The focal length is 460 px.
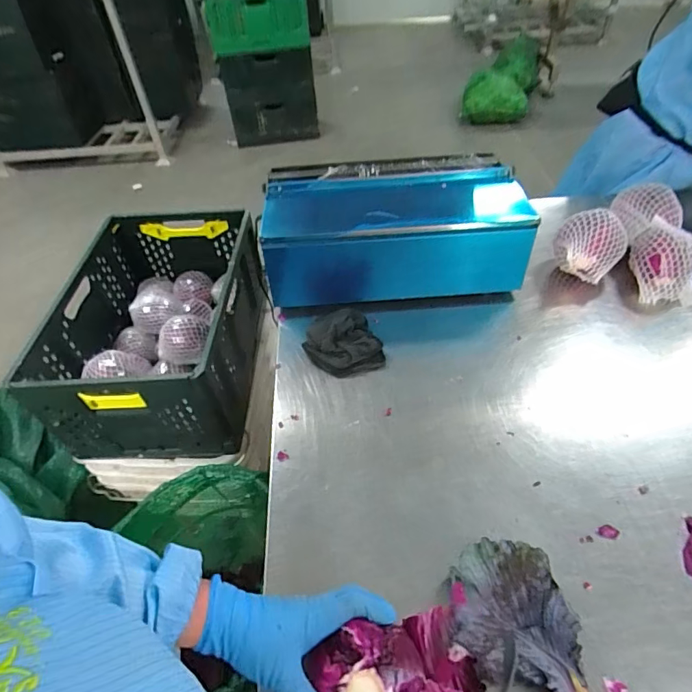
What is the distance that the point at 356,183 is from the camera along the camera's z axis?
37.36 inches

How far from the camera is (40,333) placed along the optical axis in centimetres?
104.0

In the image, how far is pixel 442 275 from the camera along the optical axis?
881 millimetres

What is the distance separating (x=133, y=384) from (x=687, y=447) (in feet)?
3.124

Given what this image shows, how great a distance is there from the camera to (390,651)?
42.1cm

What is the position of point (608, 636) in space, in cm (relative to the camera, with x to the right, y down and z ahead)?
(30.1, 33.3, 52.3)

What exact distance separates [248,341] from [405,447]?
75.6cm

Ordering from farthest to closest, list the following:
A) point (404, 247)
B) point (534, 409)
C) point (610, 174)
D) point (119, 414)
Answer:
point (610, 174) → point (119, 414) → point (404, 247) → point (534, 409)

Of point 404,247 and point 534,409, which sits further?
point 404,247

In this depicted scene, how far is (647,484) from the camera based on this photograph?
64.2 centimetres

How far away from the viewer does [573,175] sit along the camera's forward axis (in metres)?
1.304

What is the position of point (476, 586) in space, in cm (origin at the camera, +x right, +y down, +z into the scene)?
(15.8, 29.2, 55.3)

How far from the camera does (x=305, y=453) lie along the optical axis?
70.6 centimetres

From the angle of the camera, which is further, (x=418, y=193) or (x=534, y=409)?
(x=418, y=193)

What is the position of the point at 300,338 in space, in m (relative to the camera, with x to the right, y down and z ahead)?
(-0.089, -0.014, 0.889)

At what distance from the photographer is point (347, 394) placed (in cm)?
78.0

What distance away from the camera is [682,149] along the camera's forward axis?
1084 millimetres

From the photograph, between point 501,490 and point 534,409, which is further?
point 534,409

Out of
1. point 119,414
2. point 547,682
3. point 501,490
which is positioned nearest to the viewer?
point 547,682

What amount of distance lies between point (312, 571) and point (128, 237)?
114.0 centimetres

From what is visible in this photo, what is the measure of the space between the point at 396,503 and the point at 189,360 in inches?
27.79

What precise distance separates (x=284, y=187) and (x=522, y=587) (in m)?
0.803

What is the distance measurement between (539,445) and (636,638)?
0.256 m
